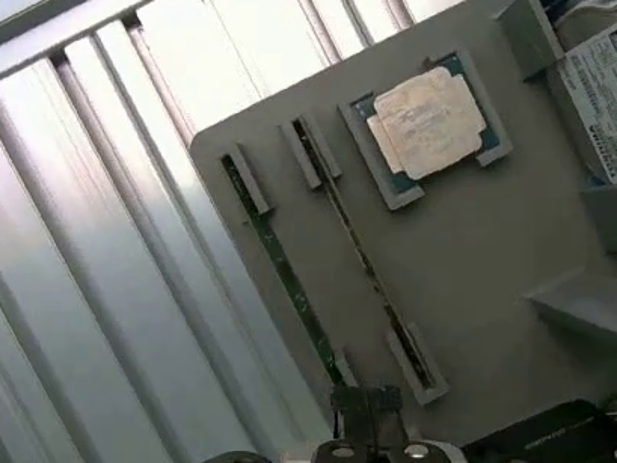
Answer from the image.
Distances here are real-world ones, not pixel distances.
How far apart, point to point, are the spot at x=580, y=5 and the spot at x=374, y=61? 0.094 m
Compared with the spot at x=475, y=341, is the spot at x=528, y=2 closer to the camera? yes
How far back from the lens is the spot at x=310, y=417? 0.296 m
